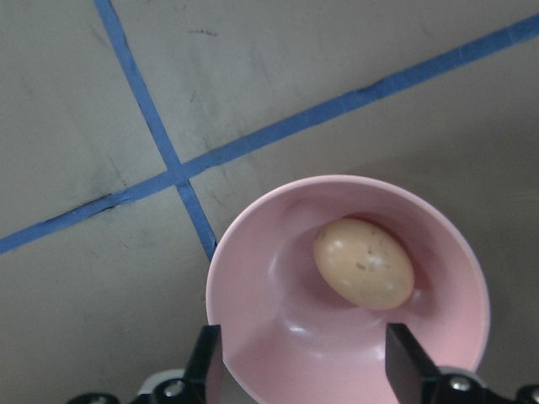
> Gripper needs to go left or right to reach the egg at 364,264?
Confirmed: right.
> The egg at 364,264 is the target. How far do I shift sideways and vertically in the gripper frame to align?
It's 3.6 centimeters right and 2.1 centimeters up in the gripper's frame.
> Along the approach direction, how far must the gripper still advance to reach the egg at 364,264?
Looks like 4.7 centimeters.
